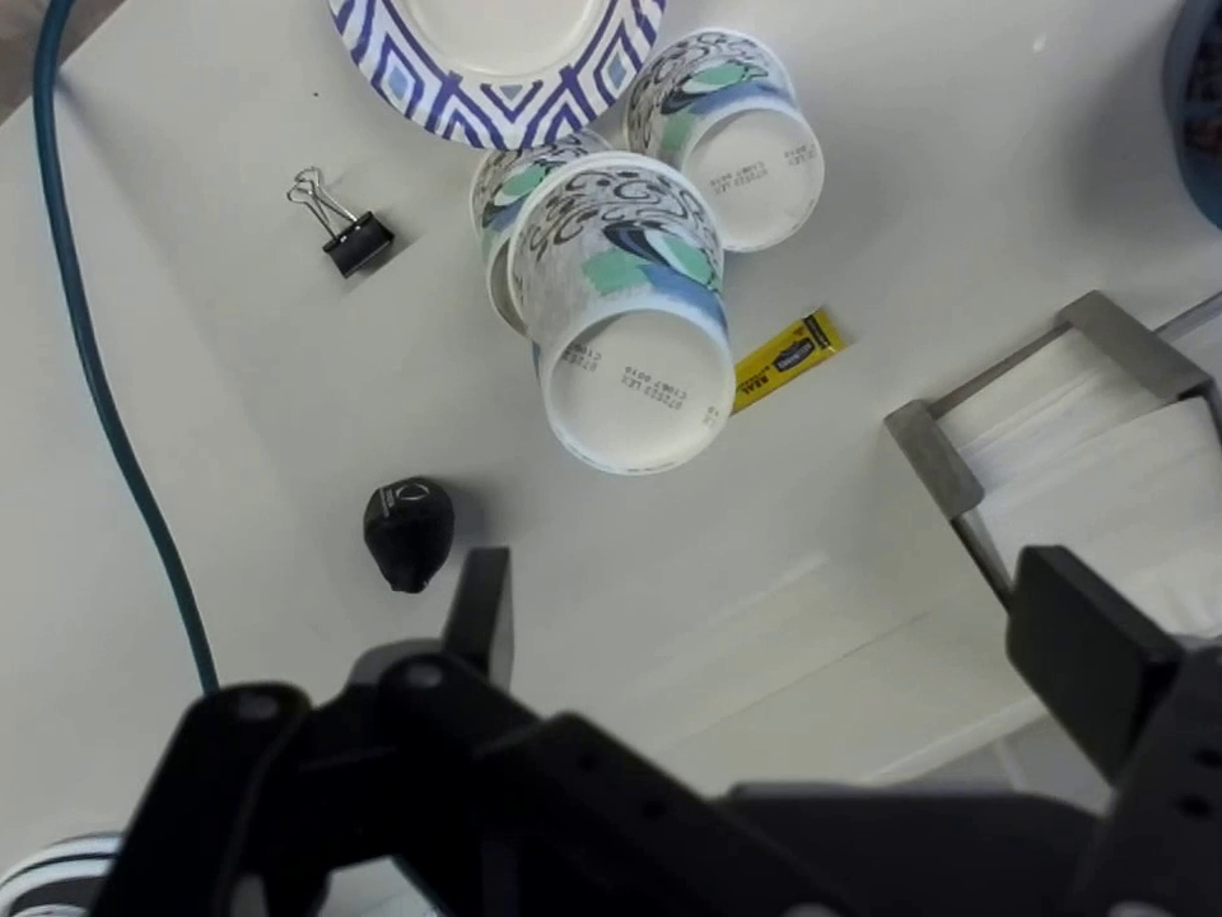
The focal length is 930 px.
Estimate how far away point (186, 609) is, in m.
0.501
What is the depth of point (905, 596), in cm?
65.7
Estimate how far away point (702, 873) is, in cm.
7.5
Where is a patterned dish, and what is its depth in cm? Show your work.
Location: (495, 115)
Edges: (364, 75), (634, 75)
Size in the image = 634 - 364 = 270 px
Physical size ~ 12.4 cm
Depth = focal length * physical size / size in the image = 930 * 12.4 / 270 = 42.7 cm
